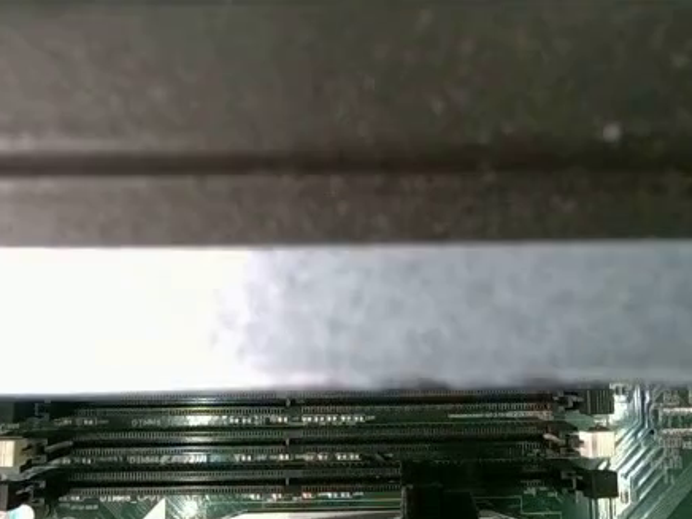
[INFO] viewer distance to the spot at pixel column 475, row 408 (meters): 0.17
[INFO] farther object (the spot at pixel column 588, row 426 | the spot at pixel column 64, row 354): spot at pixel column 588, row 426
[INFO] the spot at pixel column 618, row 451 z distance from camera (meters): 0.17
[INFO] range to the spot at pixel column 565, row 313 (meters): 0.03
